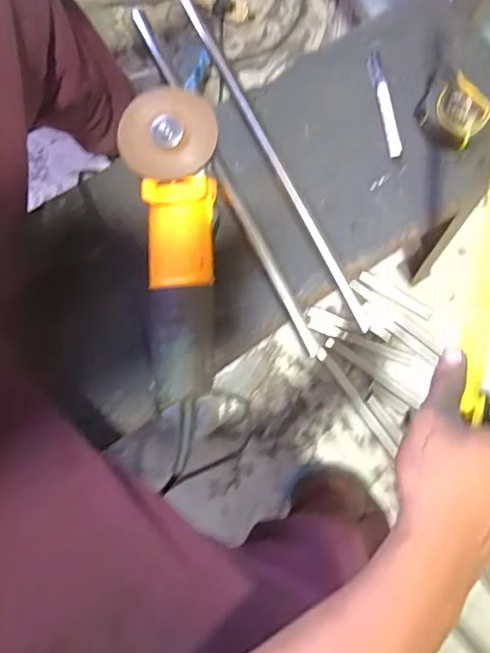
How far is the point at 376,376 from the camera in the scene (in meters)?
0.904

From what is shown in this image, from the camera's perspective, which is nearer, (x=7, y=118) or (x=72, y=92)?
(x=7, y=118)

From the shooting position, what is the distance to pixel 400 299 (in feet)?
2.996

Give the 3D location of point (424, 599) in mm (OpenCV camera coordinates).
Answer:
(109, 148, 335)

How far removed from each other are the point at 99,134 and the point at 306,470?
0.640 metres

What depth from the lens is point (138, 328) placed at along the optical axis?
1.800ft

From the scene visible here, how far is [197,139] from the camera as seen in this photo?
448 millimetres

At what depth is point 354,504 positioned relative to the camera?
2.531ft

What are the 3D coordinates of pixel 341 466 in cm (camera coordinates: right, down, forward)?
(17.1, 20.7, 91.2)

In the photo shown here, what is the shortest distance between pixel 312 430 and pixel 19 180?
2.011 feet

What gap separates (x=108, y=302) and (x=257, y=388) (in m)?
0.441

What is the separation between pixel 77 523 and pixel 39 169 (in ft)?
2.506

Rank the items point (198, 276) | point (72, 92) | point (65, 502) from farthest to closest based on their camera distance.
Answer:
point (72, 92), point (198, 276), point (65, 502)

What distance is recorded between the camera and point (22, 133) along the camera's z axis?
1.712 feet

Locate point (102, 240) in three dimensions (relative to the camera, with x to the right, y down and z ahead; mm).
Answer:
(-148, -103, 556)

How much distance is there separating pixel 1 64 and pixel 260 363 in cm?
60.0

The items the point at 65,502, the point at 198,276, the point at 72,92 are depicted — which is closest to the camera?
the point at 65,502

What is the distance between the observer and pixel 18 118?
513 mm

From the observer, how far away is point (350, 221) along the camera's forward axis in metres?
0.524

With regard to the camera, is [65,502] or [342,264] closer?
[65,502]

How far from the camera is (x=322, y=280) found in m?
0.528

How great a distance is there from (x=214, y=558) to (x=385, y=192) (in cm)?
35.8

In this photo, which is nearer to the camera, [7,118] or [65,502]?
[65,502]
